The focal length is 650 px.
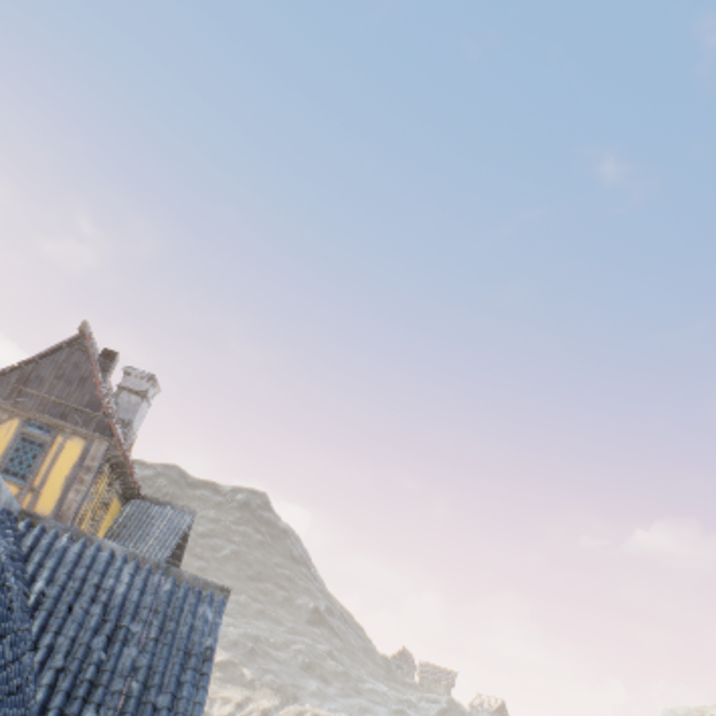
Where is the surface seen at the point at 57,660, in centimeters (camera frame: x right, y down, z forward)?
(-337, 338, 688)

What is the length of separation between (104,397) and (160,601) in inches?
454

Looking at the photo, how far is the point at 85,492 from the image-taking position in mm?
17561

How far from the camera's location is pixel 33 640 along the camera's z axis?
22.7 feet

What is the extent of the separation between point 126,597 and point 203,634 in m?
1.09

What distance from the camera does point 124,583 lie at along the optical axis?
8148mm

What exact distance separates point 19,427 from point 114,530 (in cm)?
586

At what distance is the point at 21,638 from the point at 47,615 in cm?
189

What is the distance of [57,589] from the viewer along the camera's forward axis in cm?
756

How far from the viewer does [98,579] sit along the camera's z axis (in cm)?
796

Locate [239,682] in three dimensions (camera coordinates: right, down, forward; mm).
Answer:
(-14537, 38892, 75984)

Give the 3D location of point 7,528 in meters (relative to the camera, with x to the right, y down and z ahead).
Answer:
(-3.93, 1.91, 6.83)

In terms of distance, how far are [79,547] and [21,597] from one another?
1.72 metres

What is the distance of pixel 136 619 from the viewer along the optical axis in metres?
7.86

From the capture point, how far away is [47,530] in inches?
325

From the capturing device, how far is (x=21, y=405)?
59.2 feet

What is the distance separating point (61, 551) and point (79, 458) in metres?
10.4

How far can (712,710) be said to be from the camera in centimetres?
4057
